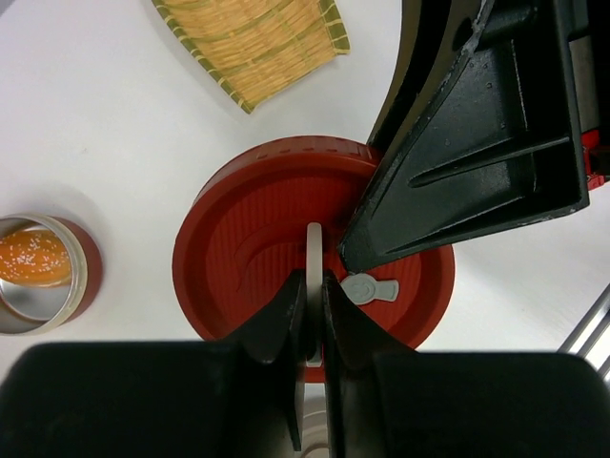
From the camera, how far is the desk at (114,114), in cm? Maybe 39.7 cm.
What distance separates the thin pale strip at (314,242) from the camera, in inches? It's 5.3 in away.
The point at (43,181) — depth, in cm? That's 39.2 cm.
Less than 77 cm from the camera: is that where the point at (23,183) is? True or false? true
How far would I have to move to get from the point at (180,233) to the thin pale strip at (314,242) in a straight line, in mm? ~51 mm
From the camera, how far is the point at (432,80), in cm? Depth: 11.4 cm.
